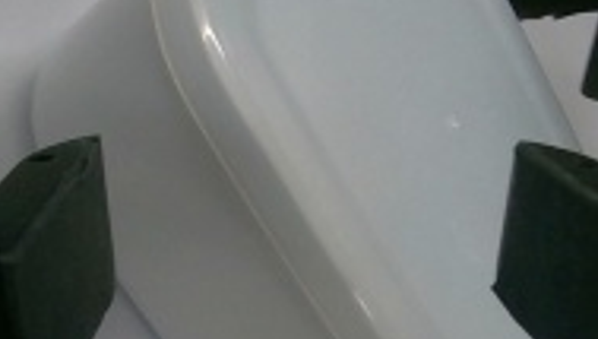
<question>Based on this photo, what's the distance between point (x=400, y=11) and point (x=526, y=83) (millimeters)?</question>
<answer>approx. 55 millimeters</answer>
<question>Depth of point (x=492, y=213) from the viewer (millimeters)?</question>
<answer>approx. 149 millimeters</answer>
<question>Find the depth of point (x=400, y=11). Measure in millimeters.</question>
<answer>approx. 147 millimeters</answer>
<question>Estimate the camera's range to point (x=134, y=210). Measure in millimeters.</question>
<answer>approx. 124 millimeters</answer>
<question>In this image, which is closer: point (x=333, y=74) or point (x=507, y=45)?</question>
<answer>point (x=333, y=74)</answer>
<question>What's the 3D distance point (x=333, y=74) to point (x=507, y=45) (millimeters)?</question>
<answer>approx. 79 millimeters</answer>
